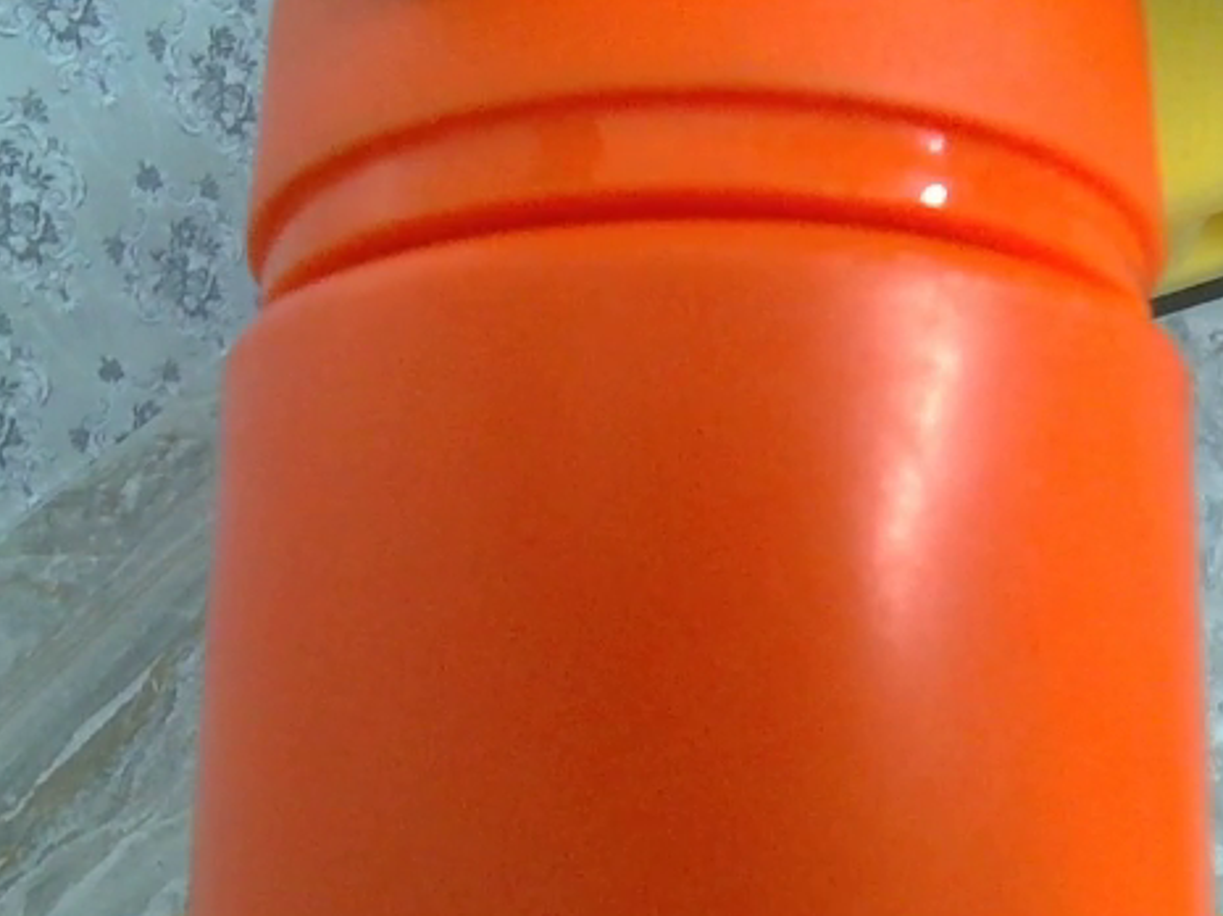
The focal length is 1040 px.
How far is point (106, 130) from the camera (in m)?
0.429
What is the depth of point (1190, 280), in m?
0.095
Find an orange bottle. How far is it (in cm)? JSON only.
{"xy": [706, 756], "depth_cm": 4.6}
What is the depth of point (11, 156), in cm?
39.9
